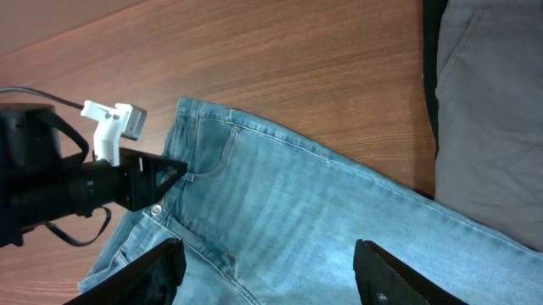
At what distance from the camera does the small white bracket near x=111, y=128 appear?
12.6 inches
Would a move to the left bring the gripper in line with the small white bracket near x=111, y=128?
yes
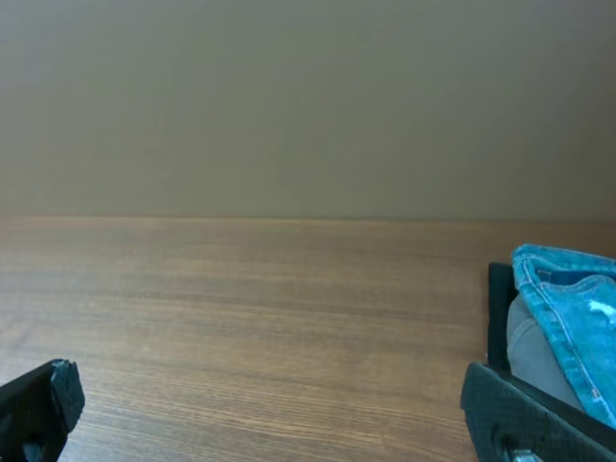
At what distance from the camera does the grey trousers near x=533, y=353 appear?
11.7 inches
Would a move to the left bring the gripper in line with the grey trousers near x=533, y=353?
no
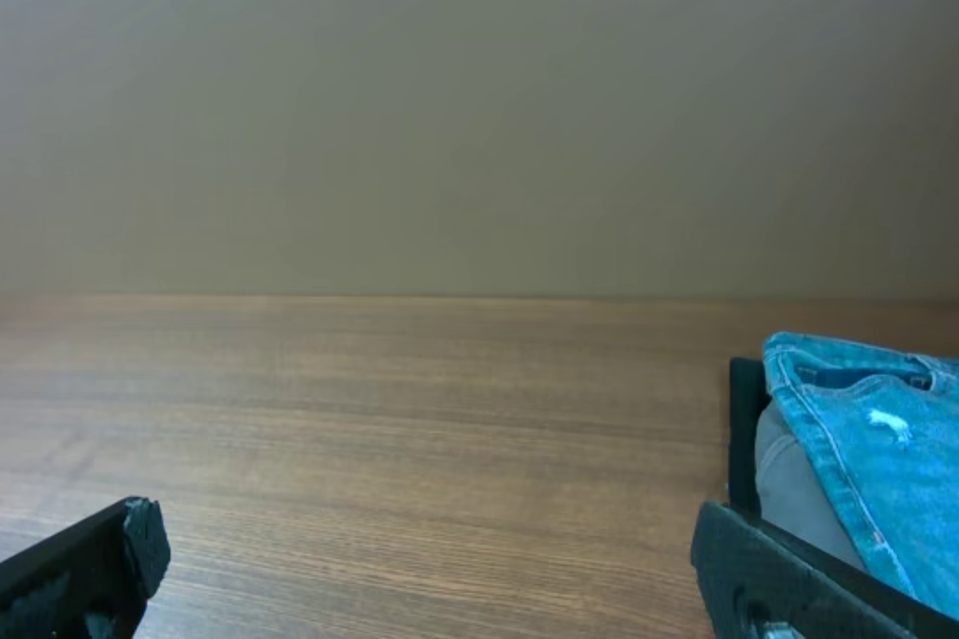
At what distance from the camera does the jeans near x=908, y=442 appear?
12.2 inches
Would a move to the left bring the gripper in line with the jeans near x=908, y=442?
no
